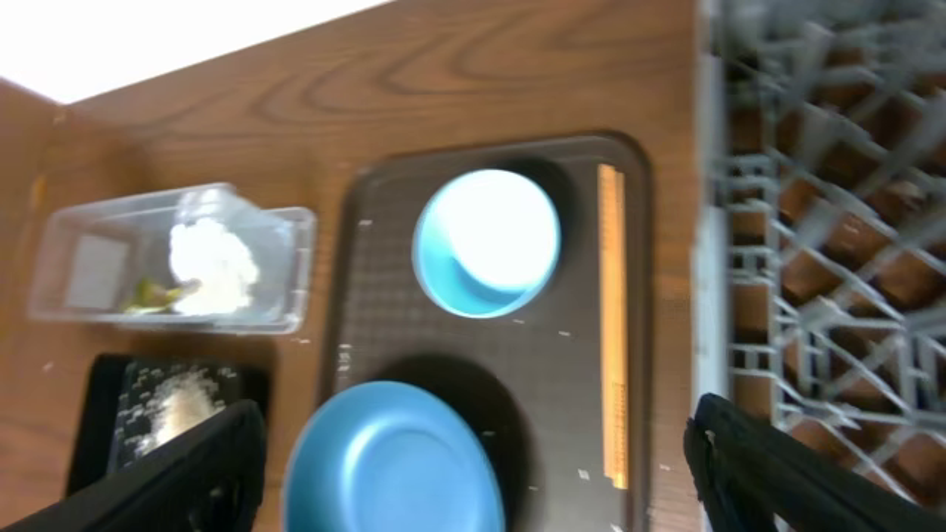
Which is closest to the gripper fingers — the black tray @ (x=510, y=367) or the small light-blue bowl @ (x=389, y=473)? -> the black tray
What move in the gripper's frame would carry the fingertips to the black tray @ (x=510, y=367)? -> right 3.3 cm, down 17.2 cm, forward 25.5 cm
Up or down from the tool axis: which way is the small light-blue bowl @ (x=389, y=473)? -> down
